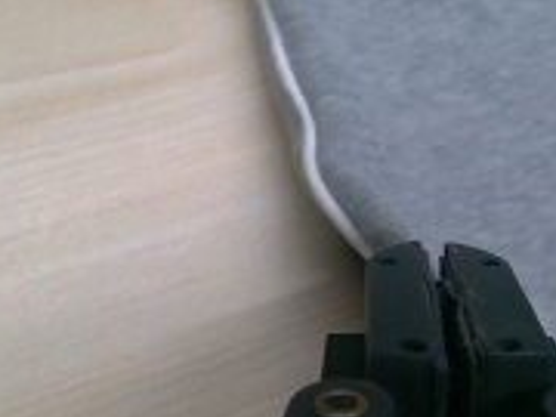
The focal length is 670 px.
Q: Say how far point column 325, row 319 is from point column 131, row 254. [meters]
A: Roughly 0.041 meters
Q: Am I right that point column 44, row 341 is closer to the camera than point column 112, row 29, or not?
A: Yep
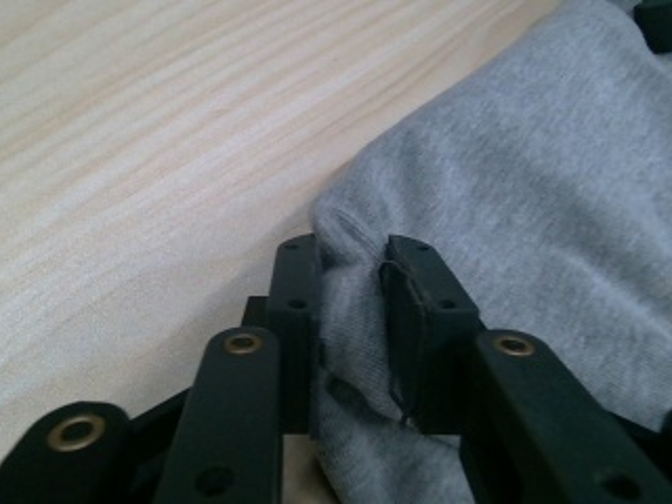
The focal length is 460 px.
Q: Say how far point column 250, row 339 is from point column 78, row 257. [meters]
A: Roughly 0.064 meters
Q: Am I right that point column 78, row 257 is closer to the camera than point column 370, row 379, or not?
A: Nope
